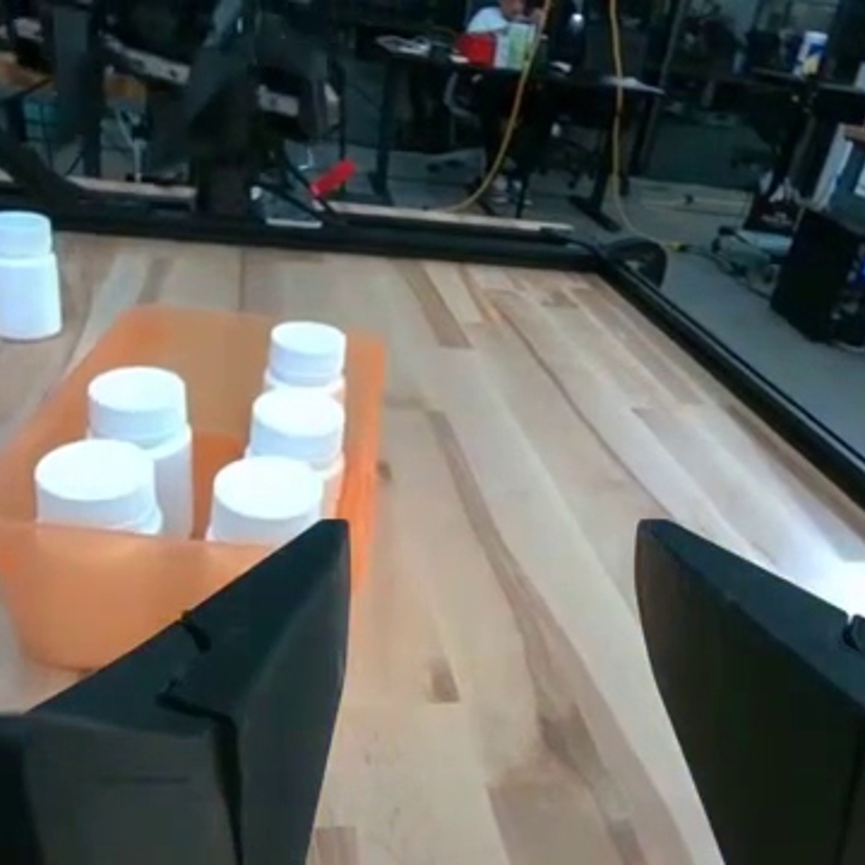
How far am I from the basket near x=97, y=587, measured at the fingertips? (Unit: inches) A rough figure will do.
7 inches
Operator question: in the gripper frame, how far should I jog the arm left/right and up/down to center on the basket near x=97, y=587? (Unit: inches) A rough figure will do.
left by 5 inches, then down by 3 inches
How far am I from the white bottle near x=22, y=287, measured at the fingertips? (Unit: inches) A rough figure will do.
18 inches
